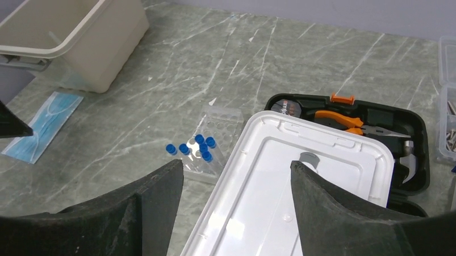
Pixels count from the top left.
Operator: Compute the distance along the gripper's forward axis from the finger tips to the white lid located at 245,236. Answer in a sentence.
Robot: Along the tool axis, the white lid located at 245,236 sits beyond the tool tip by 0.027 metres.
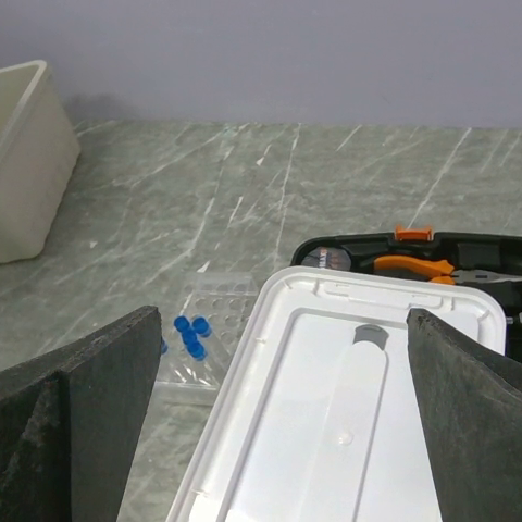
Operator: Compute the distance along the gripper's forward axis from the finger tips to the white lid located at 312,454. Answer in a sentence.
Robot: Along the tool axis, the white lid located at 312,454 sits beyond the tool tip by 0.038 metres.
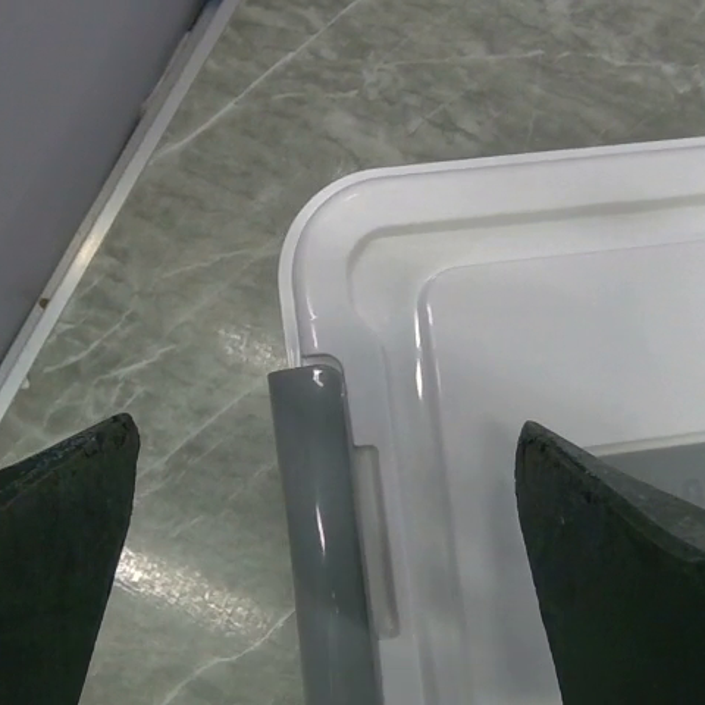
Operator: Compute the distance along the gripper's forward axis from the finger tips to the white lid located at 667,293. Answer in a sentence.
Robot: Along the tool axis, the white lid located at 667,293 sits beyond the tool tip by 0.051 metres.
